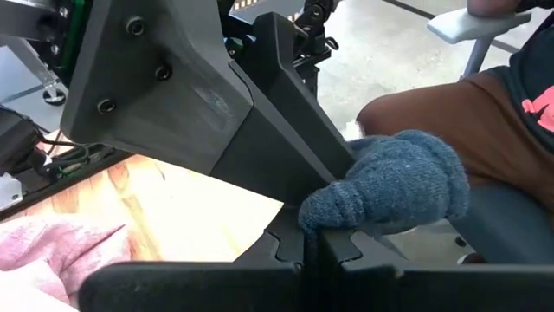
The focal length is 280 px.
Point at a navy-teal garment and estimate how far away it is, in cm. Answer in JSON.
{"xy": [380, 187], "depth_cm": 8.1}
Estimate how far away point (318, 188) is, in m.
0.097
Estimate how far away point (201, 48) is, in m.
0.085
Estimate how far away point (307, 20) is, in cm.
57.6
